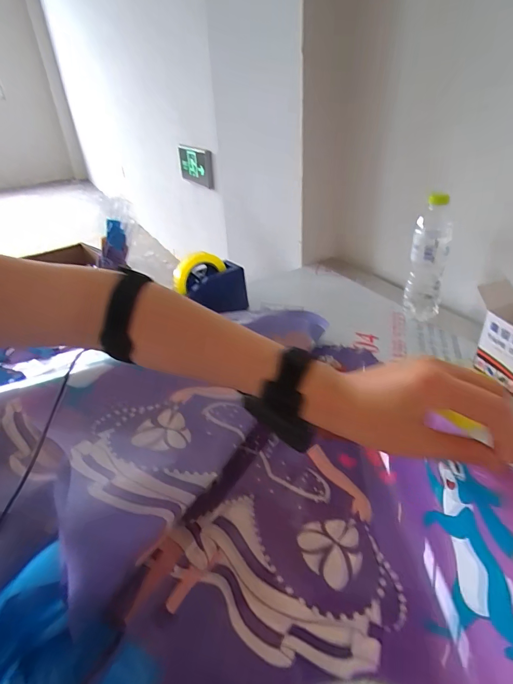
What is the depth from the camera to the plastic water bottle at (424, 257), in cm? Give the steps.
Edges: (440, 192), (417, 320)
True span across the view ~ 23.4 cm
Span in pixels = sqrt((440 - 417)**2 + (320 - 192)**2) = 130 px
Focal length ~ 380 px
Depth = focal length * true span / span in pixels = 380 * 23.4 / 130 = 68.4 cm
